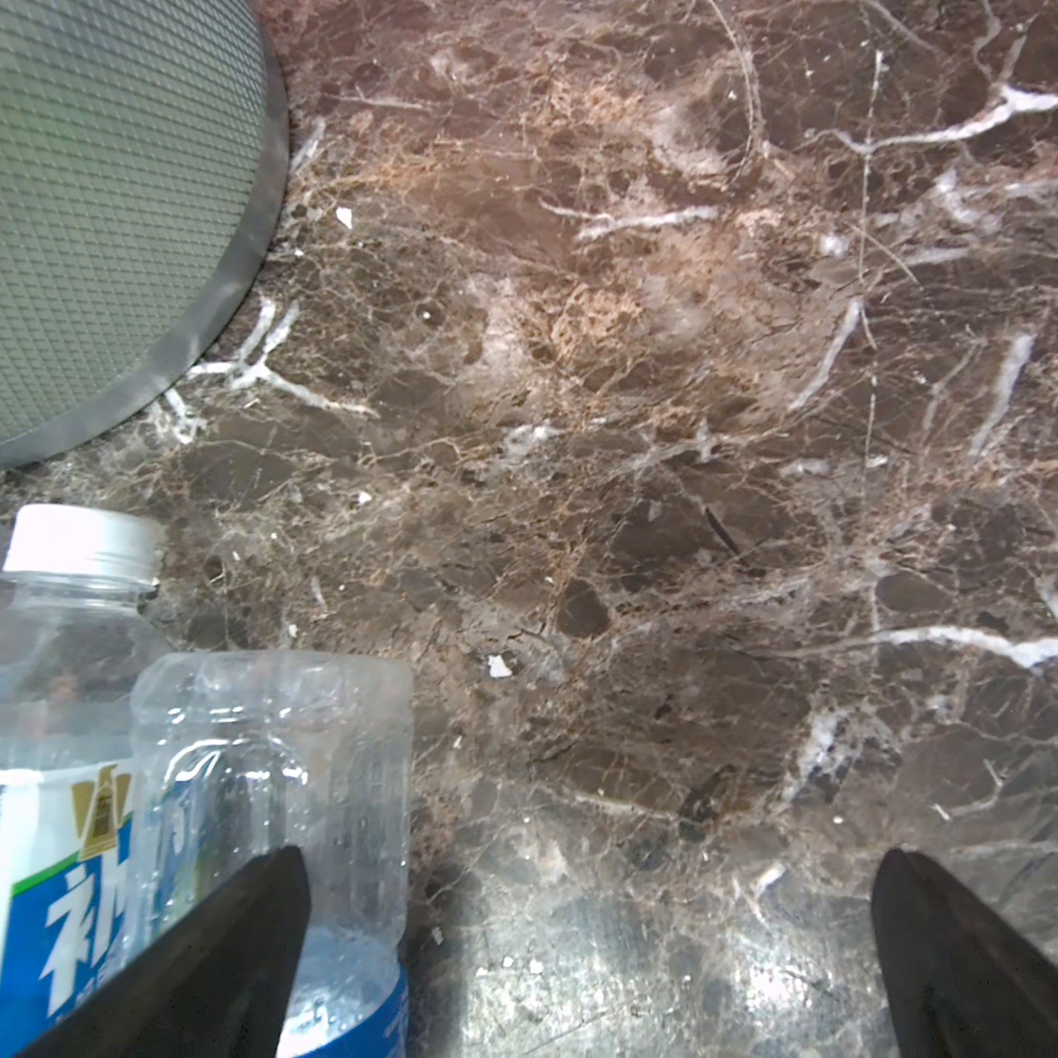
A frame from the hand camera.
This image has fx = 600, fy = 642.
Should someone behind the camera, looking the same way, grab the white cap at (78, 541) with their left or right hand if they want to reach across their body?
right

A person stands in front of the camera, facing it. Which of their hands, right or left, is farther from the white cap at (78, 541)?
left

